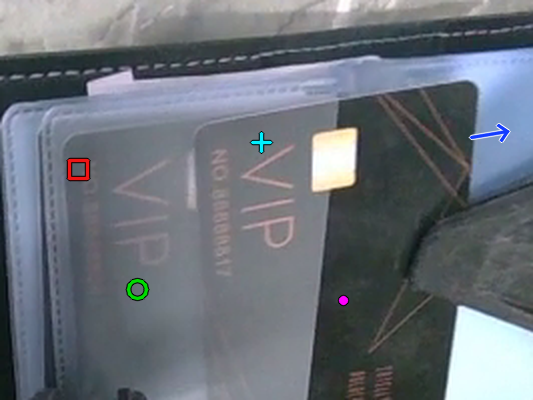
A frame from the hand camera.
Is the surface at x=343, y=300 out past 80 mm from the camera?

yes

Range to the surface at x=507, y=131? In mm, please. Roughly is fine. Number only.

168

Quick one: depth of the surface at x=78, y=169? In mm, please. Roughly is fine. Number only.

129

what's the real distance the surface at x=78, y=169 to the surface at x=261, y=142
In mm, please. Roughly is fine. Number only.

33

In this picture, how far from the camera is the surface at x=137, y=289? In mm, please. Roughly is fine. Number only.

140

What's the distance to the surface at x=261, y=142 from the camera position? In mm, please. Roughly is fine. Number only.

142

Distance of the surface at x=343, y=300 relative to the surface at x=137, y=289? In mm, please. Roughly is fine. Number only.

44

